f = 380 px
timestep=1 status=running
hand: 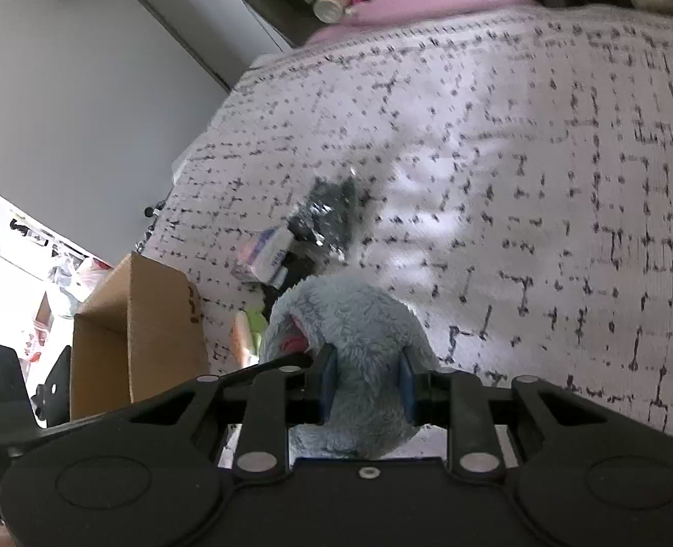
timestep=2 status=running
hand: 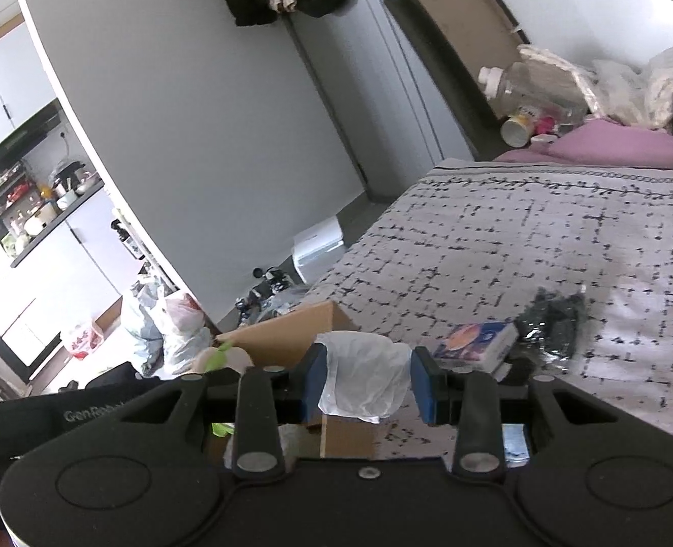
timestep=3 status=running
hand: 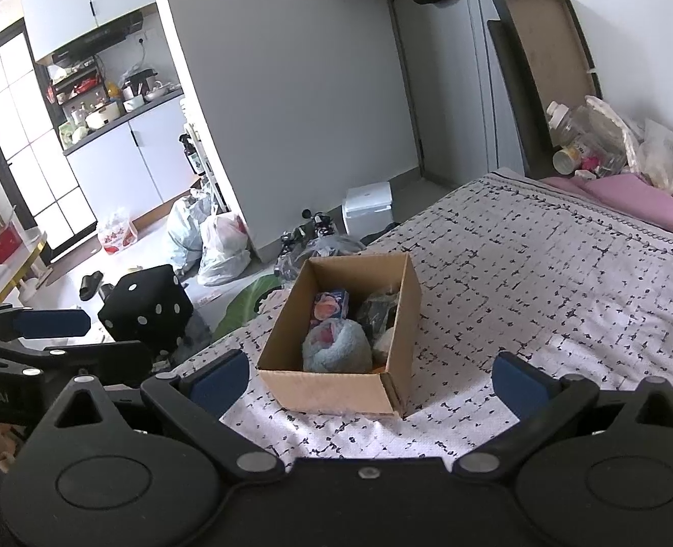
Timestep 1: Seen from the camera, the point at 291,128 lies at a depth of 44.9 cm.
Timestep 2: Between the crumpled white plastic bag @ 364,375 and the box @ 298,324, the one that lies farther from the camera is the box.
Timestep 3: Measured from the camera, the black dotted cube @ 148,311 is 122.4 cm away.
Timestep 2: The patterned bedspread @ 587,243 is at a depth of 36.2 cm.
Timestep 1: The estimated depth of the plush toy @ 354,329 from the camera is 14.1 cm.
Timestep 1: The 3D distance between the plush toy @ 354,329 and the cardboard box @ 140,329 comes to 25.4 cm.
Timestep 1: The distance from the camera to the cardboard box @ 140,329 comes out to 31.1 cm.
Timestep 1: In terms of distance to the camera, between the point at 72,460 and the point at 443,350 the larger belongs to the point at 443,350.
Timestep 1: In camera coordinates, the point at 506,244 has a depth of 24.1 cm.
